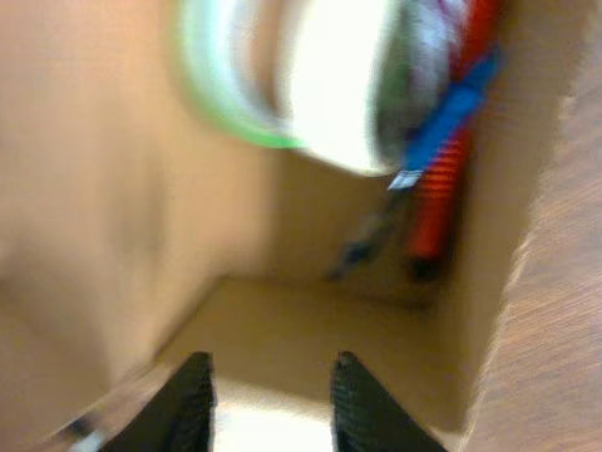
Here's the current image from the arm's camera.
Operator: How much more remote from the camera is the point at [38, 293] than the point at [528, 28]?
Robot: 6.2 cm
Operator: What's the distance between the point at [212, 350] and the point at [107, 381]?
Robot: 4.7 cm
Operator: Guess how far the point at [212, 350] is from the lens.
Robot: 18.9 cm
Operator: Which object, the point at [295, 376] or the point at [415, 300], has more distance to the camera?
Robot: The point at [415, 300]
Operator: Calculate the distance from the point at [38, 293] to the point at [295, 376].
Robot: 14.9 cm
